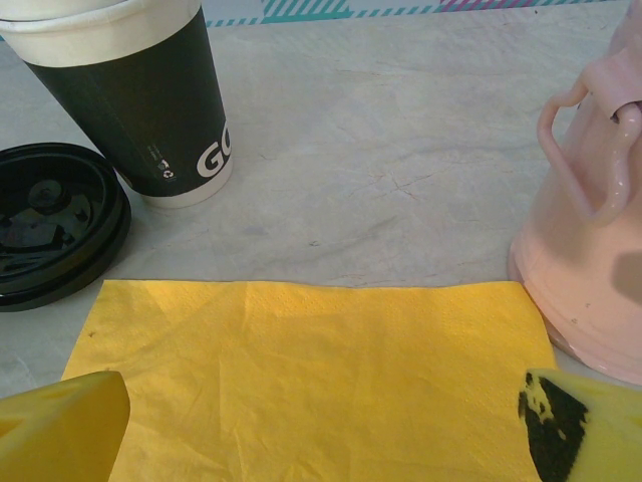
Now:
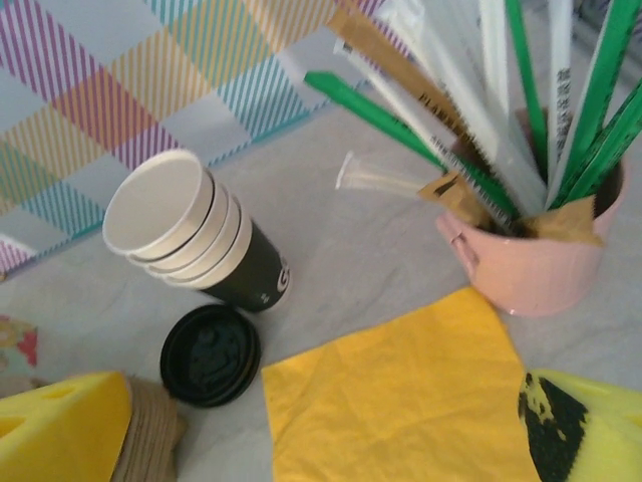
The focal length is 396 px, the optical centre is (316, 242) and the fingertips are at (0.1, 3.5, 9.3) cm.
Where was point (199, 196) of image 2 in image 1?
out of view
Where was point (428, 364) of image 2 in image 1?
[396, 385]
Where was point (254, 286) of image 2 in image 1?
[151, 132]
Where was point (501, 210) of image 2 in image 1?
out of view
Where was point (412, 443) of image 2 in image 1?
out of view
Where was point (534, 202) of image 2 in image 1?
out of view
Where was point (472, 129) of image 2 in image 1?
out of view
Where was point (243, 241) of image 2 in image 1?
[155, 16]
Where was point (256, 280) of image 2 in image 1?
[159, 123]
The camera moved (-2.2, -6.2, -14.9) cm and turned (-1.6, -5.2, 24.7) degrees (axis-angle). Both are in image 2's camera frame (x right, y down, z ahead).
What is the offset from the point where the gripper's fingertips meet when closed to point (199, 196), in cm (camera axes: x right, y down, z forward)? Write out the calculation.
Match in image 1: out of view, so can't triangulate
Depth ≈ 26.2 cm
Right of the camera = (x - centre x) * depth / focal length = (199 - 316) * 26.2 / 396 = -7.7 cm
Down from the camera = (y - centre y) * depth / focal length = (196 - 242) * 26.2 / 396 = -3.0 cm
From the fingertips = (right, down, depth) - fingertips = (-7.7, -3.0, 26.2) - (0.1, 3.5, 9.3) = (-7.8, -6.5, 16.9) cm
Would closing now pinch that exact spot? no
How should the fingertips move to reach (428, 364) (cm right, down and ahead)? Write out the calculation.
Match in image 1: (396, 385)
Lens distortion: small
Corrected for the turn = (396, 385) rotated by (1.6, 5.2, -24.7) degrees = (484, 322)
Parallax in x = 484 - 428 = 56 px
Pixels from centre = 484 - 316 = 168 px
Depth = (focal length * move right - pixels from centre * move ahead) / parallax = (396 * (-2.2) - 168 * (-14.9)) / 56 = (-871.2 - (-2503.2)) / 56 = 1632 / 56 = 29.1 cm
Right of the camera = (x - centre x) * depth / focal length = (428 - 316) * 29.1 / 396 = 8.2 cm
Down from the camera = (y - centre y) * depth / focal length = (364 - 242) * 29.1 / 396 = 9.0 cm
From the fingertips = (right, down, depth) - fingertips = (8.2, 9.0, 29.1) - (0.1, 3.5, 9.3) = (8.1, 5.5, 19.8) cm
Would closing now pinch that exact spot? no
